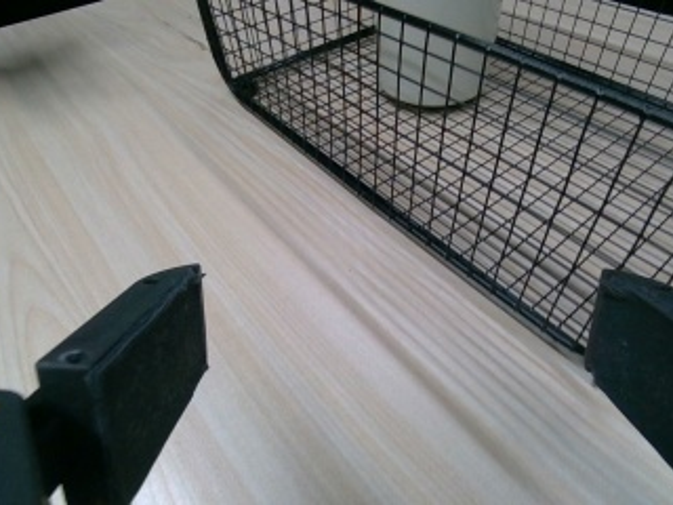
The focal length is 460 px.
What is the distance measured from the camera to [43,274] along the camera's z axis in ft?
0.771

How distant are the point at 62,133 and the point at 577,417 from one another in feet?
1.167

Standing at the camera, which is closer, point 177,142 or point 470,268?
point 470,268

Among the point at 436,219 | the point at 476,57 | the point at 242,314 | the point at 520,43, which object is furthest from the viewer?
the point at 520,43

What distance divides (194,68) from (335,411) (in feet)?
1.061

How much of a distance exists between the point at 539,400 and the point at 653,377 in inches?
4.20

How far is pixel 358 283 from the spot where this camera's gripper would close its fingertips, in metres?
0.106

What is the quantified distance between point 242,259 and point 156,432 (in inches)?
6.30

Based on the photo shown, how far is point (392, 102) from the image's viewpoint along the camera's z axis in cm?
32.4

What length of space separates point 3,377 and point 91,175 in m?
0.138

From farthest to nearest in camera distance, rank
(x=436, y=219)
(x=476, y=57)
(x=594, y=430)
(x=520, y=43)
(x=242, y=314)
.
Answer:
(x=520, y=43) → (x=476, y=57) → (x=436, y=219) → (x=242, y=314) → (x=594, y=430)

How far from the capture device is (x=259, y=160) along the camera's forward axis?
28.9 centimetres

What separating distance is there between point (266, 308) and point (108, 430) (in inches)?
5.85

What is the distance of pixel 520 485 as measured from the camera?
0.153m

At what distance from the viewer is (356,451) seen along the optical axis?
0.165 m

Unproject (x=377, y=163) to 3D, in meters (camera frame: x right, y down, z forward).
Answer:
(0.025, -0.054, 0.278)

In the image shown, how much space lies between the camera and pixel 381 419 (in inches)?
6.79

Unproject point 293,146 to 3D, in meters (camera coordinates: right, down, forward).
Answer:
(-0.028, -0.069, 0.299)

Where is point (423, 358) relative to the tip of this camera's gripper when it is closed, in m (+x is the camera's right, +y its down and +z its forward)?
(0.024, 0.038, 0.076)

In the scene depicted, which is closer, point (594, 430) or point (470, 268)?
point (594, 430)

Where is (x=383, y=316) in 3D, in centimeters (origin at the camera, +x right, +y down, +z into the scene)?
(2.1, 2.9, 20.4)

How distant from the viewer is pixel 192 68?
386mm

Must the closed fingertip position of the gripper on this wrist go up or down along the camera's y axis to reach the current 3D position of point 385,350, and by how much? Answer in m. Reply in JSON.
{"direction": "down", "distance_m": 0.035}

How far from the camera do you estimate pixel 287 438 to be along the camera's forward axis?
0.170 metres

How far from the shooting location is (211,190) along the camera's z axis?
0.893ft

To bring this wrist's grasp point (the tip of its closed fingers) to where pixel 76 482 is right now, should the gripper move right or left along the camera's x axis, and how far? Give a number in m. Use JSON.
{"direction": "left", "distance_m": 0.048}

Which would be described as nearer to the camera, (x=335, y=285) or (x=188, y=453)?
(x=188, y=453)
